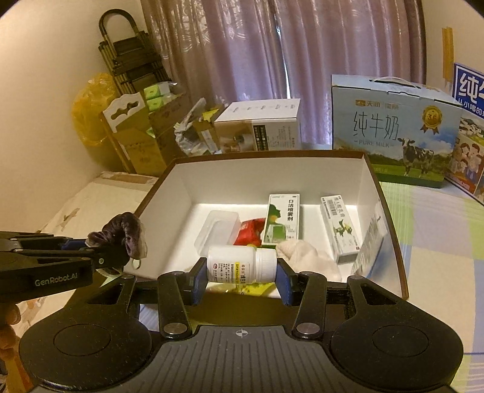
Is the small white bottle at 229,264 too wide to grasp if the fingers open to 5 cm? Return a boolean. False
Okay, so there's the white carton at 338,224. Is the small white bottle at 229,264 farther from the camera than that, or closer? Closer
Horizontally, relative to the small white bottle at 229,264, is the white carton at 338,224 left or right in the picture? Right
